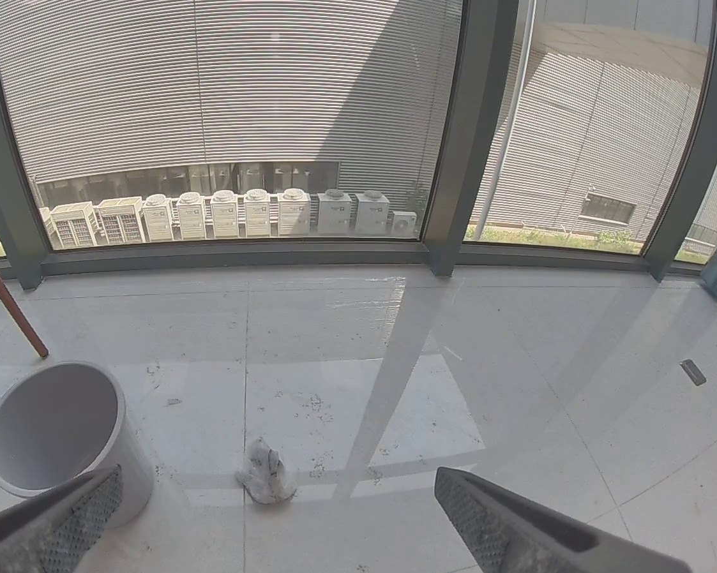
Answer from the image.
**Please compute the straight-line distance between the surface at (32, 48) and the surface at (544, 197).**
Approx. 186.2 cm.

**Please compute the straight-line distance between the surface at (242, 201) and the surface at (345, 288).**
Approx. 43.8 cm.

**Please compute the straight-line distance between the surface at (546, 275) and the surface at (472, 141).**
Approx. 72.8 cm.

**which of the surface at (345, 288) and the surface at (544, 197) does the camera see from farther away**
The surface at (544, 197).

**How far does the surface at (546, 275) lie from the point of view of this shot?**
Approx. 136.1 cm.

